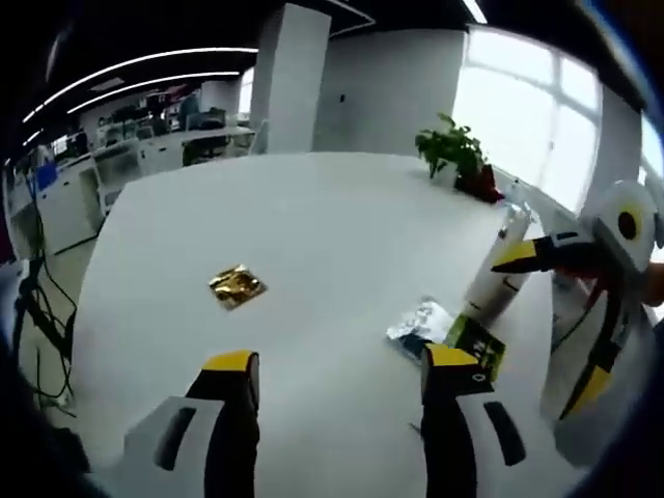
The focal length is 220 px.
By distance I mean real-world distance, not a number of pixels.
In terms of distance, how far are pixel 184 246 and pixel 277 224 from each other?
0.184m

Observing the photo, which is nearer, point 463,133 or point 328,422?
point 328,422

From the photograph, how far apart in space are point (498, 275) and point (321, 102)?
12.890 feet

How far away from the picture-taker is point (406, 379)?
0.641ft

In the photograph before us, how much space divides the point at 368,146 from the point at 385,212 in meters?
2.756

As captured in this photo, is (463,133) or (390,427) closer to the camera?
(390,427)

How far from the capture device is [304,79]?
86.05 inches

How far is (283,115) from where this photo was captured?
2367mm

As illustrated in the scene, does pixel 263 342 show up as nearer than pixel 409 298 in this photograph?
Yes

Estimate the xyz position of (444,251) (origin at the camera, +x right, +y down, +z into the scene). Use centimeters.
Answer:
(22.8, 0.6, 42.6)

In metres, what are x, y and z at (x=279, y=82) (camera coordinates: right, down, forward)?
(-0.687, -2.011, 2.036)

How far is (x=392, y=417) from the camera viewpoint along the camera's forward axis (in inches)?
6.25

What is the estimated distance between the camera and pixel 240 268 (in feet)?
0.973

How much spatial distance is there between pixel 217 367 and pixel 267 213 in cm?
40.1

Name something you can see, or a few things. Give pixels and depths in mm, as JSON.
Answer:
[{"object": "potted plant", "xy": [451, 150], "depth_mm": 829}, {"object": "silver-and-green sachets", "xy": [446, 333], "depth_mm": 247}, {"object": "gold foil sachet", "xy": [237, 285], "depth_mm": 270}, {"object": "white bottle", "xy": [495, 279], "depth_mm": 227}]

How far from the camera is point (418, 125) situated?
226.0 cm

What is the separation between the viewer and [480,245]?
1.598 ft

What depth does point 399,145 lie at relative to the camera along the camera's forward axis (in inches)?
100.77
